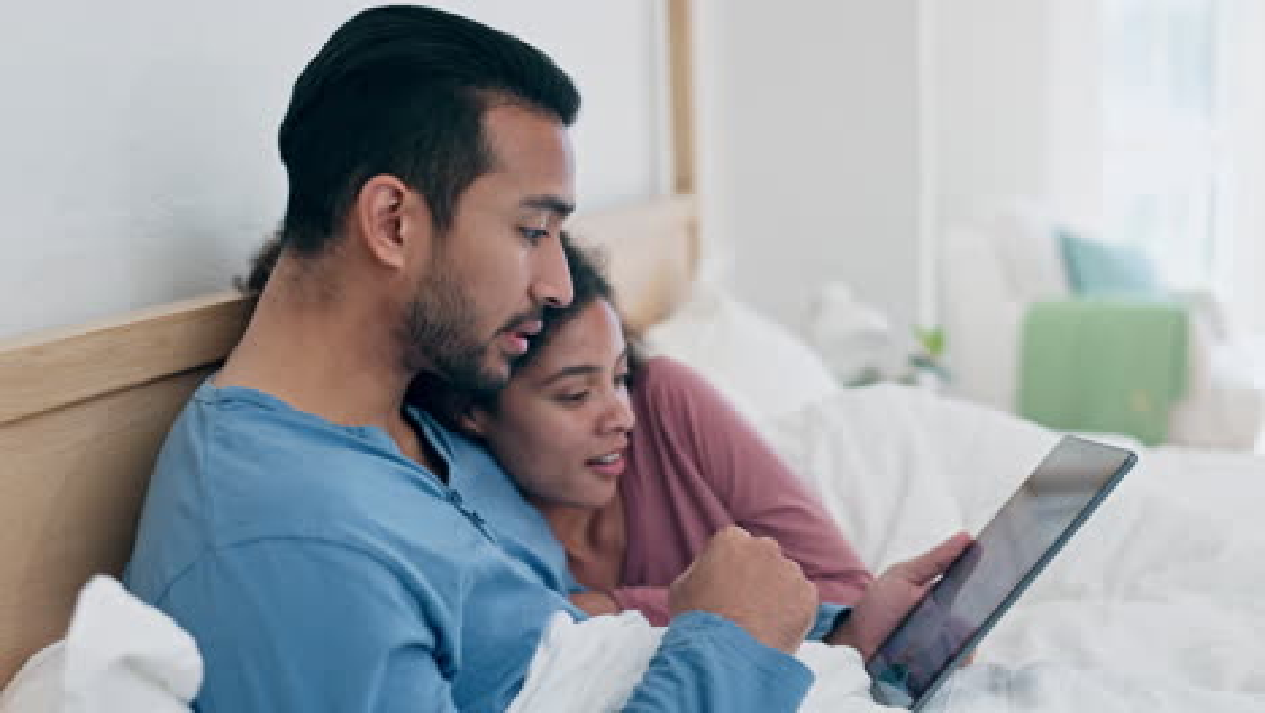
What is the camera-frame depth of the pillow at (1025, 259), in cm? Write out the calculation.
Edge pixels: (1015, 202), (1052, 300)
Physical size parallel to the image plane ≈ 29.6 cm
Apparent size = sqrt((1052 - 1015)^2 + (300 - 202)^2) = 105 px
Focal length ≈ 1390 px
Distance from the camera = focal length * physical size / apparent size = 1390 * 29.6 / 105 = 391.8 cm
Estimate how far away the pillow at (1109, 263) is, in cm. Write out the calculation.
Edge pixels: (1060, 257), (1161, 283)
Physical size parallel to the image plane ≈ 28.9 cm
Apparent size = sqrt((1161 - 1060)^2 + (283 - 257)^2) = 104 px
Distance from the camera = focal length * physical size / apparent size = 1390 * 28.9 / 104 = 386.3 cm
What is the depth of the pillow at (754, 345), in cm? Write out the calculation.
Edge pixels: (676, 311), (817, 402)
Physical size parallel to the image plane ≈ 26.0 cm
Apparent size = sqrt((817 - 676)^2 + (402 - 311)^2) = 168 px
Distance from the camera = focal length * physical size / apparent size = 1390 * 26.0 / 168 = 215.1 cm
